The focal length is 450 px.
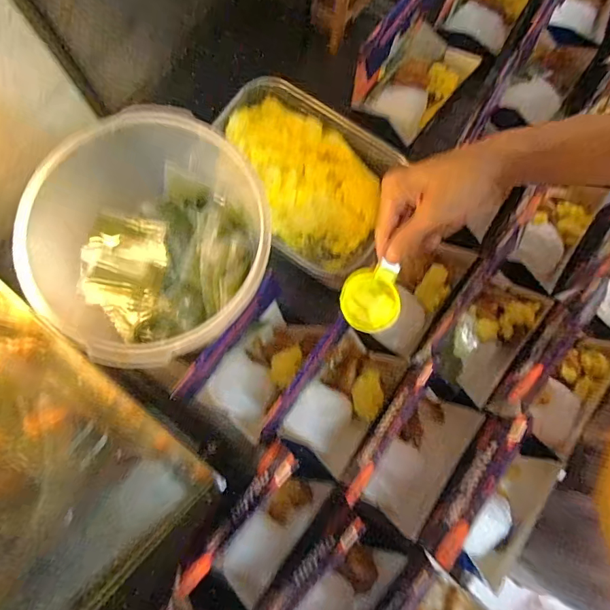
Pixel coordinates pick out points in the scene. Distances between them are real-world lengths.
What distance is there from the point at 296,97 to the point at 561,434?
585 mm

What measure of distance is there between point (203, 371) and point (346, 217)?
303 millimetres

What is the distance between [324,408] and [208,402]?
0.492 feet

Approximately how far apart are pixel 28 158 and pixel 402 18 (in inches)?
20.83

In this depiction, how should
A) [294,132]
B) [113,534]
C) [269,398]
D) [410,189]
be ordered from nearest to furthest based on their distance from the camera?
[410,189] → [113,534] → [269,398] → [294,132]

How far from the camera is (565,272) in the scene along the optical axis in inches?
24.75

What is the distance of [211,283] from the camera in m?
0.516

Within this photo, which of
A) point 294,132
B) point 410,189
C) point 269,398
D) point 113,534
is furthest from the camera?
point 294,132

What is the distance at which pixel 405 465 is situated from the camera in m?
0.563

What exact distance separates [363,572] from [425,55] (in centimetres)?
71.4

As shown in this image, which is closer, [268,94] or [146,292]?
[146,292]

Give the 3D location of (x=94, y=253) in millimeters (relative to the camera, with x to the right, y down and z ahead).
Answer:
(-257, -62, 532)

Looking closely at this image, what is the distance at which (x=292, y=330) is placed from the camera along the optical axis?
0.614 metres

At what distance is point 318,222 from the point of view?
64.9cm

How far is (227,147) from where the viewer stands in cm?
45.8

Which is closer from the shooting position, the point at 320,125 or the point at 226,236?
the point at 226,236

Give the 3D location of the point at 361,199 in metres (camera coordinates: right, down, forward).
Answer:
(0.078, -0.150, 0.646)

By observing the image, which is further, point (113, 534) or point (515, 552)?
point (515, 552)

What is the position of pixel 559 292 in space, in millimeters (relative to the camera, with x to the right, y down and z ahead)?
(331, -17, 608)

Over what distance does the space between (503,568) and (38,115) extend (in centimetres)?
83.7

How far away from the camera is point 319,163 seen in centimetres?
64.5

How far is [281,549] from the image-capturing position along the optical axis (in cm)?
56.4

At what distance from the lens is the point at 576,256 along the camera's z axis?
0.629 meters
